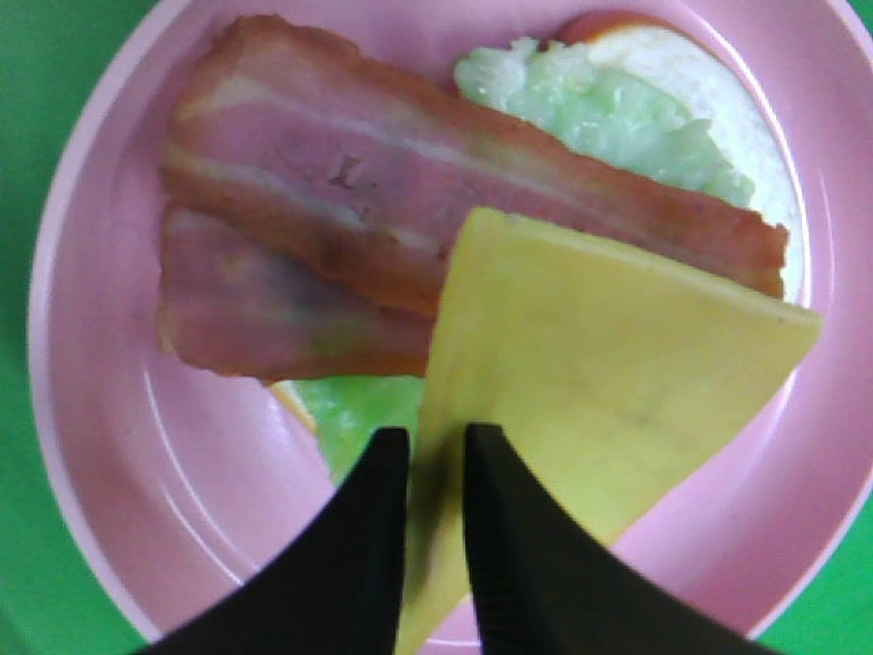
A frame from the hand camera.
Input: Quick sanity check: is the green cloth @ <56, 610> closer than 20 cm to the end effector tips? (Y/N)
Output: Y.
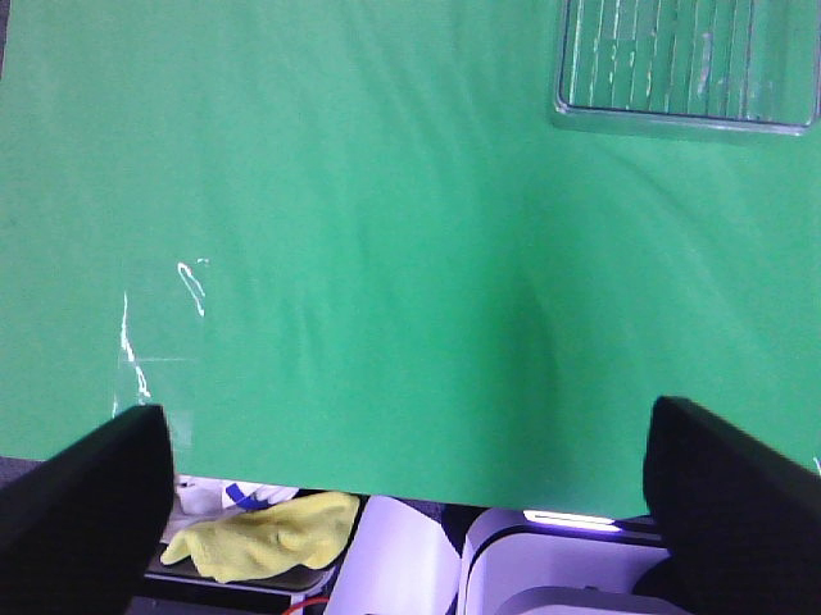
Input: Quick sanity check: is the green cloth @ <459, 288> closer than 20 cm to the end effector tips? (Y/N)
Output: N.
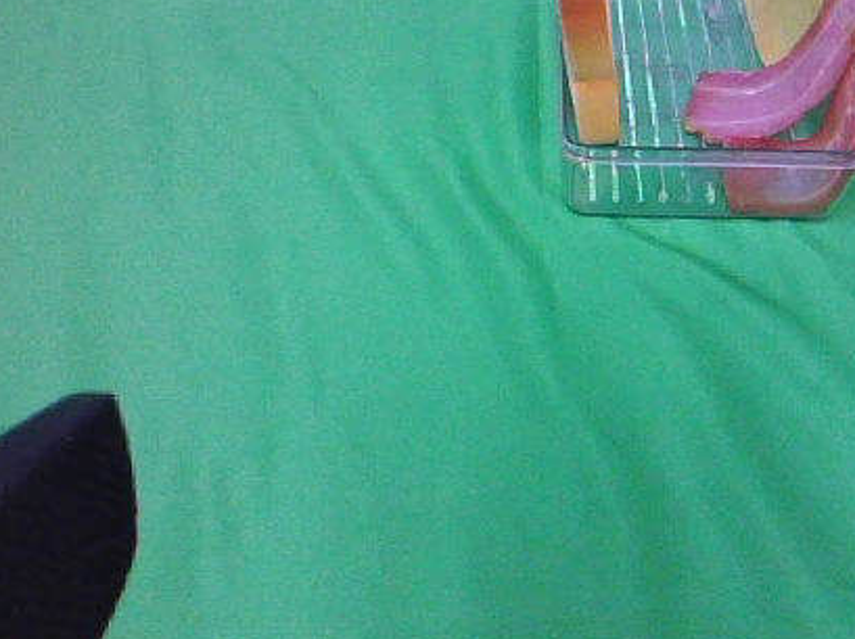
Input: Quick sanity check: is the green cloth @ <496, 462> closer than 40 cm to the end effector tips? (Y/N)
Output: Y.
